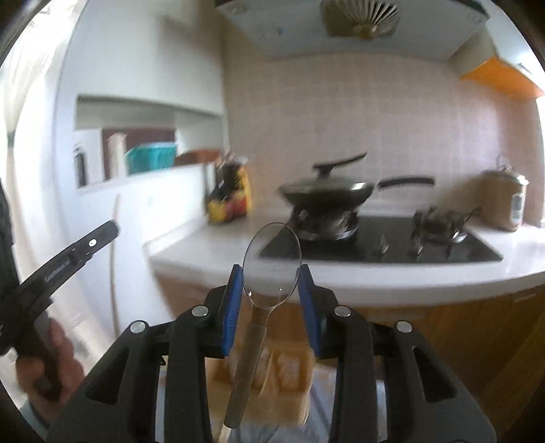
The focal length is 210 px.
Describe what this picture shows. A blurry view of a kitchen with a lidded pan on a black stove set in a white countertop above brown cabinets, with dark gripper parts in the foreground.
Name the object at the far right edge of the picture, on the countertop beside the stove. A silver metal pot
Is point <421, 103> or the lidded wok at <327, 191> the nearer one? The lidded wok at <327, 191> is closer.
Looking at this photo, what's the depth of the black hob at <382, 245> (cm)? Roughly is fine. Its depth is about 47 cm.
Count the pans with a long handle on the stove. There is one pan with a long handle on the stove.
Looking at this photo, what's the depth of the white countertop at <218, 245> (cm)? Roughly is fine. Maybe 64 cm.
Quick check: how far is point <430, 254> from the white countertop at <218, 245> (cm)? Roughly is fine. Roughly 62 cm in a straight line.
